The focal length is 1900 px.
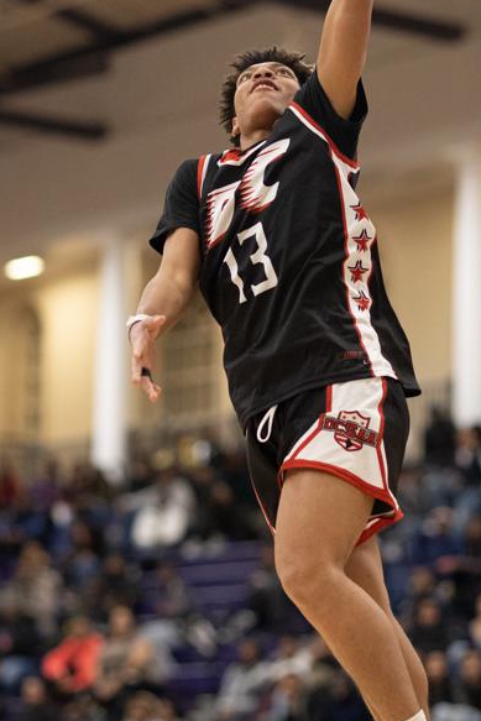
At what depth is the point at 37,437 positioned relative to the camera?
3166 cm

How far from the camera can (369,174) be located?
23368 mm

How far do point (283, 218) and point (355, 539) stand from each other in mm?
852

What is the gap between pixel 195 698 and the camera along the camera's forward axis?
59.0 feet

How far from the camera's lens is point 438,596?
15.8 meters

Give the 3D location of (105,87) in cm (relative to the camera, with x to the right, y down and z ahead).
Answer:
(-189, -383, 2652)

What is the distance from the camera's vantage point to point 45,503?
84.2 feet

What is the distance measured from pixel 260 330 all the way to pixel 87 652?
14.1 m

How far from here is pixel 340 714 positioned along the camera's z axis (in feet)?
48.1

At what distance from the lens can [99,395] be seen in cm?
2634

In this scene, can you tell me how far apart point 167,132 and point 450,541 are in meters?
9.04

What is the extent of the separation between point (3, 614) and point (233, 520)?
286 cm

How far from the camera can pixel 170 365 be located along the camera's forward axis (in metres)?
29.3

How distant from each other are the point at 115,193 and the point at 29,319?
6894 millimetres

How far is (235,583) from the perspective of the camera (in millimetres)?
20888

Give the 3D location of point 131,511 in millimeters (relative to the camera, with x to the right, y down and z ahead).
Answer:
(-1322, 1832, 23105)

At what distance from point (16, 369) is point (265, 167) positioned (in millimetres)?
27892

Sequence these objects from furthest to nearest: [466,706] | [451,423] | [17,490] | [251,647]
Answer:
[17,490], [451,423], [251,647], [466,706]

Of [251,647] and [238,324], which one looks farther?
[251,647]

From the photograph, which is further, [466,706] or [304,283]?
[466,706]

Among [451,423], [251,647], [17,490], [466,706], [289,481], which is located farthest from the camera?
[17,490]

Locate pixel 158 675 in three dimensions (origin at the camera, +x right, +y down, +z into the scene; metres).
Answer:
(-0.75, 2.90, 17.52)

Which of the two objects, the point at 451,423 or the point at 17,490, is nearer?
the point at 451,423
